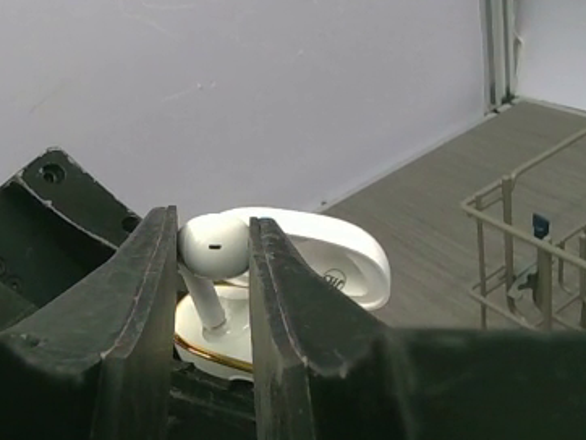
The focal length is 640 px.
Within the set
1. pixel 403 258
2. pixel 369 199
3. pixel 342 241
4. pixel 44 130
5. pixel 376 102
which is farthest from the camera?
pixel 376 102

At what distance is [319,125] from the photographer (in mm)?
778

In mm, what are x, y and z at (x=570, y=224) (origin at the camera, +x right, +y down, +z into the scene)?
(262, 2, 635)

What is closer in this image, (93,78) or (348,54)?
(93,78)

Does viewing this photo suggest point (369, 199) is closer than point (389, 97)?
Yes

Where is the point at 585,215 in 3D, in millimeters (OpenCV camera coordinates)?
(278, -6, 640)

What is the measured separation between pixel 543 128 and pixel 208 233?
2.371 ft

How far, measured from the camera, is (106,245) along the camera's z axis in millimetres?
196

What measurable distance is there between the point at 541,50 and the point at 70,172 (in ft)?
2.647

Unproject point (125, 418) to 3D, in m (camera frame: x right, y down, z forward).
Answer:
(-0.016, 0.018, 0.059)

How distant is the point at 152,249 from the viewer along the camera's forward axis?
0.116 metres

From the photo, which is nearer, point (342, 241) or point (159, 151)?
point (342, 241)

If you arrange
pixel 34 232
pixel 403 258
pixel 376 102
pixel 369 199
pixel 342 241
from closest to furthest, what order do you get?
pixel 342 241, pixel 34 232, pixel 403 258, pixel 369 199, pixel 376 102

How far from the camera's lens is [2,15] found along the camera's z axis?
0.529 m

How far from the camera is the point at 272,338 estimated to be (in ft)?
0.267

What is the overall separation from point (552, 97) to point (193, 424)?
0.850 metres

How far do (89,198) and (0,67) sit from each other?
1.372ft

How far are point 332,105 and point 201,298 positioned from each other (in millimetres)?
643

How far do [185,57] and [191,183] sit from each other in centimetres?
14.3

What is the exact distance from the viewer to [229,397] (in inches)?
6.38

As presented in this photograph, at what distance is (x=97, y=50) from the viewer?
1.937 ft

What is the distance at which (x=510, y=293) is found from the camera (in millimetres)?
468

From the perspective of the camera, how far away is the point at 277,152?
0.758 meters
